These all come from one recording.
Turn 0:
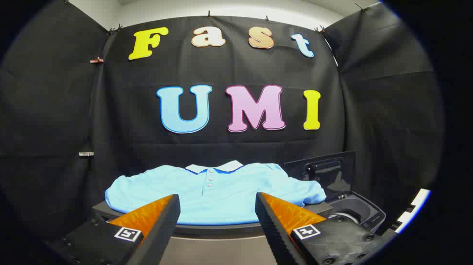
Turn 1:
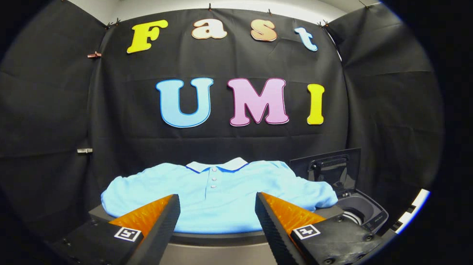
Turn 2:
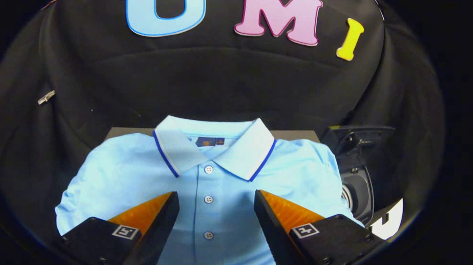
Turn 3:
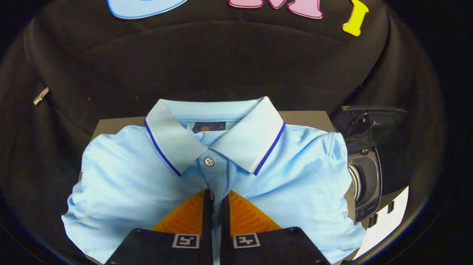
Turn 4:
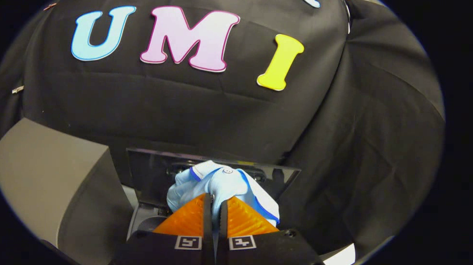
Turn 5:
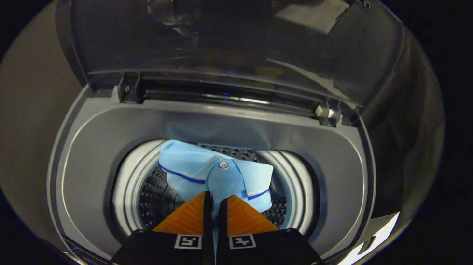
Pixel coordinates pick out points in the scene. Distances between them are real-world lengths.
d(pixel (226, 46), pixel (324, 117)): 6.1 inches.
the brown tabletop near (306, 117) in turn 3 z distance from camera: 8.3 inches.
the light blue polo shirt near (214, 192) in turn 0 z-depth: 10.2 inches.
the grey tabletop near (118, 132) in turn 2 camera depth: 9.0 inches.
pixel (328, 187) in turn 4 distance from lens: 26.6 inches.
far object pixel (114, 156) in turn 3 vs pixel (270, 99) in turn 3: Pixel (270, 99) in turn 3.
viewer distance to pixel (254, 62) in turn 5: 5.7 inches.
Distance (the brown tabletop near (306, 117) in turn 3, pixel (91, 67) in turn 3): 29.8 inches.
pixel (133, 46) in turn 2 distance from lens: 15.8 inches.
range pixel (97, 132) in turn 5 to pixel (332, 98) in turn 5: 11.7 inches.
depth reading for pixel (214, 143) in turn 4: 30.8 inches.
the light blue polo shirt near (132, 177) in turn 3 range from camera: 5.2 inches.
